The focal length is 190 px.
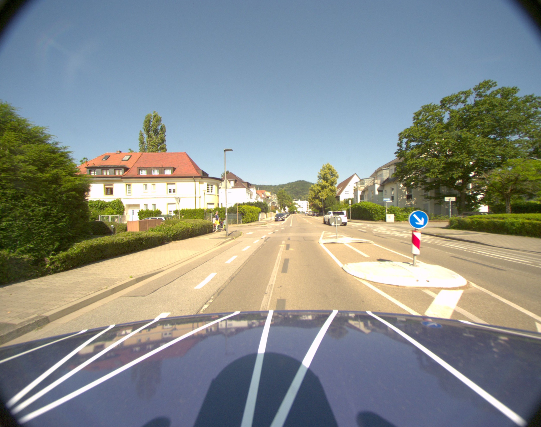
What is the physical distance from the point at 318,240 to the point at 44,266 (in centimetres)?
949

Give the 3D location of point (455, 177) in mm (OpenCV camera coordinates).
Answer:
(21424, -4456, 22133)

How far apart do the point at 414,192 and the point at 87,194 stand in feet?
119

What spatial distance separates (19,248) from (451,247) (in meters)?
13.3

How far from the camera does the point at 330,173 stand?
2788 inches

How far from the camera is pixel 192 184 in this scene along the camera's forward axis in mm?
29243

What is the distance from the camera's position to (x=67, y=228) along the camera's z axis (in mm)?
5353

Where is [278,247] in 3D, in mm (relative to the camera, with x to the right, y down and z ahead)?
(315, 1365, 8244)

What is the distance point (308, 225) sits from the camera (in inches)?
763

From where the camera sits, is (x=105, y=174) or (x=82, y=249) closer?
(x=82, y=249)

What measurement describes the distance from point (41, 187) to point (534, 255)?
49.7ft

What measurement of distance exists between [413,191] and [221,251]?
32010 mm

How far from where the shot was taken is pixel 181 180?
95.4 feet

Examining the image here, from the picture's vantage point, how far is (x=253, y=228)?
67.9ft

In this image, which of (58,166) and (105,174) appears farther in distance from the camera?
(105,174)

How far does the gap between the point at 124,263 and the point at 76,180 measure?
3.12 m

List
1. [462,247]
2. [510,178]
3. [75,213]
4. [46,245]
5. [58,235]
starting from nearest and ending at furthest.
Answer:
[46,245] → [58,235] → [75,213] → [462,247] → [510,178]

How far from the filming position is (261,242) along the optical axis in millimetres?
10632

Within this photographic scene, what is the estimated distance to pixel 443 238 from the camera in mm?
10414

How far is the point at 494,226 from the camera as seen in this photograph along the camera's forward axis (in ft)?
36.9

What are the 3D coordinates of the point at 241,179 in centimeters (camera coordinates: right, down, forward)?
(-1005, -1206, 6372)

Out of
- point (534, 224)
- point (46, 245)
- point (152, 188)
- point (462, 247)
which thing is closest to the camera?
point (46, 245)
